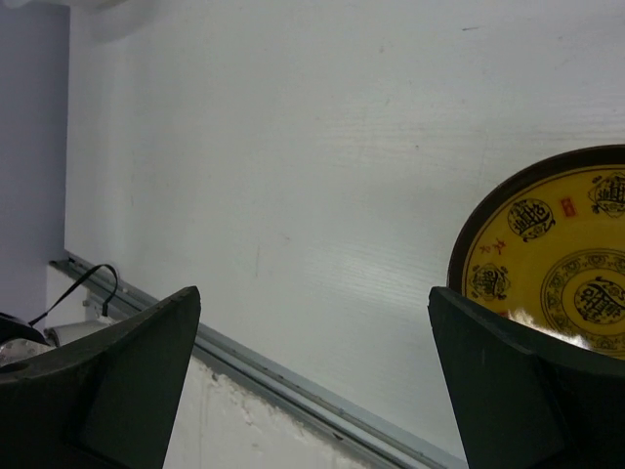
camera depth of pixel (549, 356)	7.9 cm
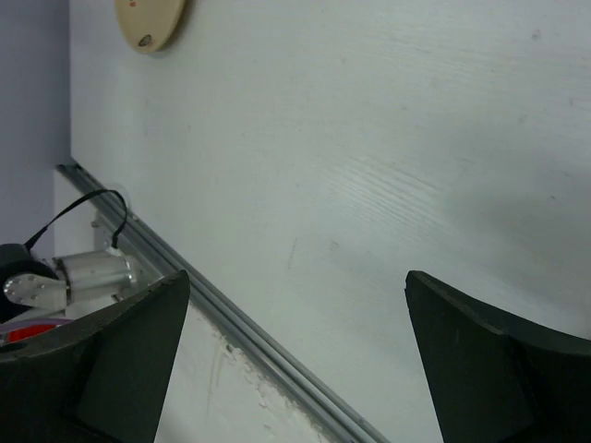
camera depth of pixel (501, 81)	18.3 cm
